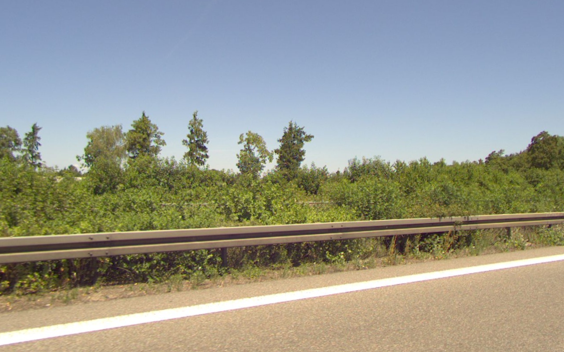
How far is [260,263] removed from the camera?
280 inches

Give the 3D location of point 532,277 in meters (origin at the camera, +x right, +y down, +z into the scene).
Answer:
(3.82, 1.49, 7.02)

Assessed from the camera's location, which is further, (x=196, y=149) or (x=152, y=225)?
(x=196, y=149)

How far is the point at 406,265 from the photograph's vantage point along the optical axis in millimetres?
7564

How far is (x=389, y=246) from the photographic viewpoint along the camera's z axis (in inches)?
353

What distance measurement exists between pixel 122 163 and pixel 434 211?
28.6 metres

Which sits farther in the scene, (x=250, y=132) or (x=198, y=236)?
(x=250, y=132)

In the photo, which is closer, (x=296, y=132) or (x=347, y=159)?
(x=347, y=159)

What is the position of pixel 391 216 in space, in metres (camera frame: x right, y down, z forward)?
(2.22, 0.80, 9.16)

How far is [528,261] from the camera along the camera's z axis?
8.28 metres

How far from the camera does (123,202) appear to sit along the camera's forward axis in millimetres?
7008

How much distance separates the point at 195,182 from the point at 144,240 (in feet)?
100

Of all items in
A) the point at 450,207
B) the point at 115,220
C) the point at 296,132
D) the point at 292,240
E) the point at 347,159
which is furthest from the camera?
the point at 296,132

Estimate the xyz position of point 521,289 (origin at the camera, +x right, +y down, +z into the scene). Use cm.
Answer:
(320, 147, 614)

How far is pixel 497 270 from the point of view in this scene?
7.43 m

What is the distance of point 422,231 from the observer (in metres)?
10.3

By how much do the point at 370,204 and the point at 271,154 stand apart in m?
52.6

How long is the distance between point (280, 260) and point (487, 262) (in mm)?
3709

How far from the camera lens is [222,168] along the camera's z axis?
37.7m

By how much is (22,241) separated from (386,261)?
5696 mm

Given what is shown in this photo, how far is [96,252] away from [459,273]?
17.9 feet

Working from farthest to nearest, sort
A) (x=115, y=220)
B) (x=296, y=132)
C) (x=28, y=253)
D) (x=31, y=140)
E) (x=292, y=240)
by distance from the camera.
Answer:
(x=31, y=140) → (x=296, y=132) → (x=292, y=240) → (x=115, y=220) → (x=28, y=253)

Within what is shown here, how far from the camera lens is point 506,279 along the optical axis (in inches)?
266
